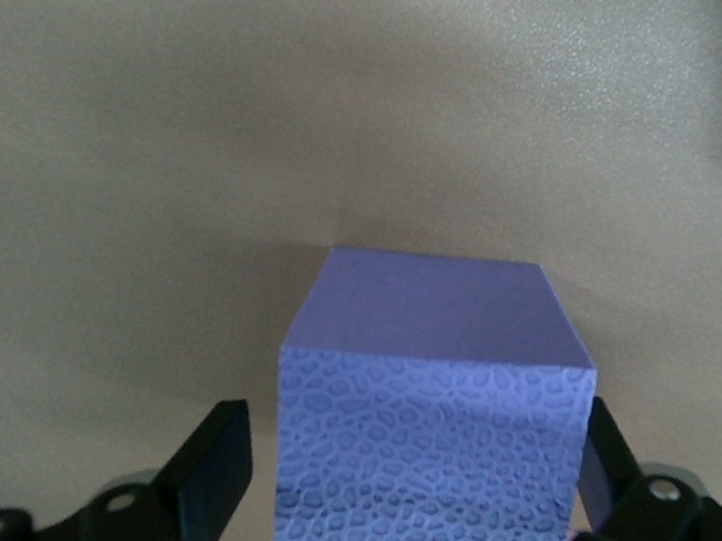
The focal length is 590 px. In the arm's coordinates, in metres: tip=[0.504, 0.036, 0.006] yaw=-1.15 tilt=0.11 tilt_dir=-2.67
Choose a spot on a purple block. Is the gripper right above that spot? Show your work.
Purple block: at (433, 424)
Going straight down, the gripper lands at: (411, 413)
Error right in the picture ≈ 0.007 m
Error up in the picture ≈ 0.028 m
Picture right, in the arm's axes = (cos(yaw), sin(yaw)) = (cos(-1.15), sin(-1.15)) = (0.408, -0.913)
Picture up, in the arm's axes = (-sin(yaw), cos(yaw)) = (0.913, 0.408)
Move = error right · picture right + error up · picture up = 0.007 · (0.408, -0.913) + 0.028 · (0.913, 0.408) = (0.028, 0.005) m
Goal = tip + move = (0.504, 0.036) + (0.028, 0.005) = (0.532, 0.041) m
Length of the move = √(0.028² + 0.005²) = 0.028 m
Lined up (within 0.02 m)? 0.028 ≥ 0.02, so no
